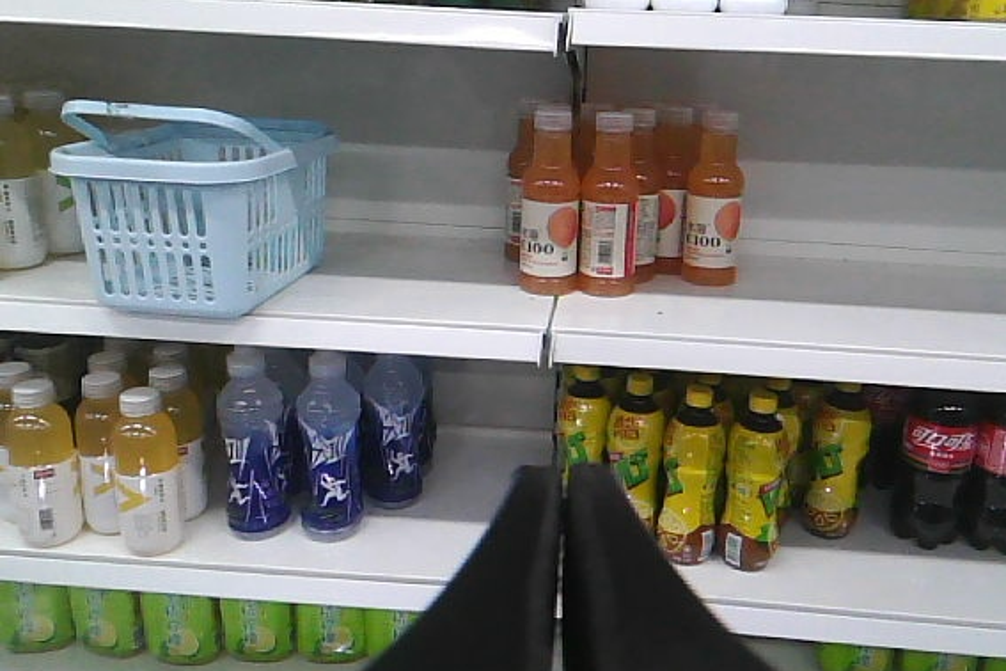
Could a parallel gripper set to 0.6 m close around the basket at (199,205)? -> Yes.
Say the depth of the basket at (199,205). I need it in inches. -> Looks like 31.6 in.
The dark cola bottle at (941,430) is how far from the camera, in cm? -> Around 101.1 cm.
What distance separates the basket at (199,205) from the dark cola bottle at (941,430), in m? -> That's roughly 0.826 m.
